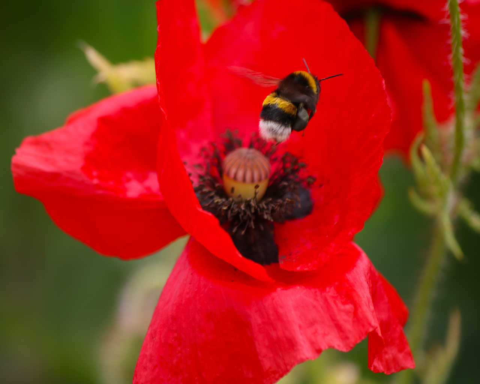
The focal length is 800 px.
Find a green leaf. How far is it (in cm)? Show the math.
Pixel: (120, 70)
Endpoints: (80, 48), (154, 81)
Span in pixels = √((154 - 80)² + (81 - 48)²) = 81 px
Real span ≈ 1.8 cm
Depth = focal length × real span / span in pixels = 800 × 1.8 / 81 = 17.8 cm
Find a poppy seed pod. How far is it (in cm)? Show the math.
Pixel: (246, 174)
Endpoints: (243, 200), (248, 147)
Span in pixels = √((248 - 243)² + (200 - 147)²) = 53 px
Real span ≈ 1.1 cm
Depth = focal length × real span / span in pixels = 800 × 1.1 / 53 = 16.6 cm
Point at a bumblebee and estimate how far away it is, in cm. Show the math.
Pixel: (285, 101)
Endpoints: (260, 135), (309, 71)
Span in pixels = √((309 - 260)² + (135 - 71)²) = 81 px
Real span ≈ 1.6 cm
Depth = focal length × real span / span in pixels = 800 × 1.6 / 81 = 15.8 cm
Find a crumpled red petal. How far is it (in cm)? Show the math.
Pixel: (102, 175)
Endpoints: (73, 114), (141, 255)
Span in pixels = √((141 - 73)² + (255 - 114)²) = 157 px
Real span ≈ 3.2 cm
Depth = focal length × real span / span in pixels = 800 × 3.2 / 157 = 16.3 cm
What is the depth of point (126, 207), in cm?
16.6
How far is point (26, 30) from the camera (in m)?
0.241
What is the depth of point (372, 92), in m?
0.147
